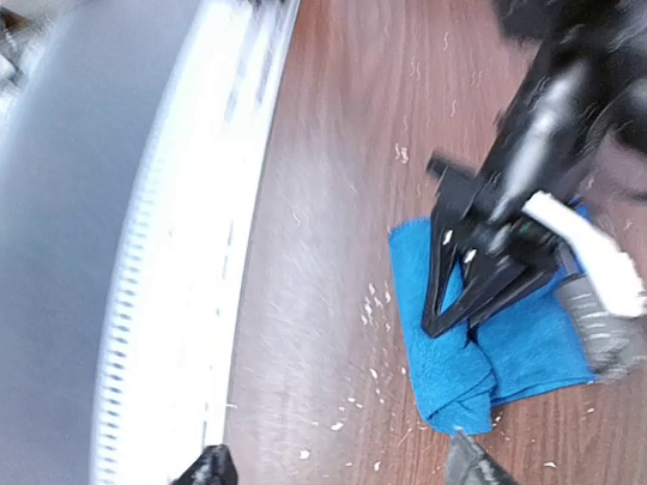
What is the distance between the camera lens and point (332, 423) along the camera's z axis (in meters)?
0.272

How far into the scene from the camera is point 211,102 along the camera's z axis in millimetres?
393

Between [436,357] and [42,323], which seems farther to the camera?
[42,323]

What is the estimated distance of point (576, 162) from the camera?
18.4 centimetres

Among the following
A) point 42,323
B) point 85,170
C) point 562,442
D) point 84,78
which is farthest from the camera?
point 84,78

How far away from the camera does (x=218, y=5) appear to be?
0.452m

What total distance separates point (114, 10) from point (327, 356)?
615 mm

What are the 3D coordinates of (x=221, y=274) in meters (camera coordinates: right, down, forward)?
(-0.085, 0.027, 0.328)

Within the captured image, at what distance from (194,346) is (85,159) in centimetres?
26.7

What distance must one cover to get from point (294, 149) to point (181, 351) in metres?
0.199

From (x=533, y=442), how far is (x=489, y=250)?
0.160 m

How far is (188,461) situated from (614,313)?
0.310 meters

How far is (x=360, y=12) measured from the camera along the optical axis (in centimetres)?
39.7

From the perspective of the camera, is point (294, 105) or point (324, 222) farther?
point (294, 105)

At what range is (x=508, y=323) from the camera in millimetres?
255

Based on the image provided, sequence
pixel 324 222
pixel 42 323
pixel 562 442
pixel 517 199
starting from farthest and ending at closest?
pixel 42 323, pixel 324 222, pixel 562 442, pixel 517 199

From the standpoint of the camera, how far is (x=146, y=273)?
13.48 inches

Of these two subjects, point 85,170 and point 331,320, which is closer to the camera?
point 331,320

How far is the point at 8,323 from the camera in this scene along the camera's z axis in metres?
0.367

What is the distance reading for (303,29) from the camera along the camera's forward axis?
1.330 ft

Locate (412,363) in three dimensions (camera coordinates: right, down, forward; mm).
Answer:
(57, 77, 247)

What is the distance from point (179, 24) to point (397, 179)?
366 mm

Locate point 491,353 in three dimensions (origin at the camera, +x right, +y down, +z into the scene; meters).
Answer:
(0.113, 0.075, 0.250)
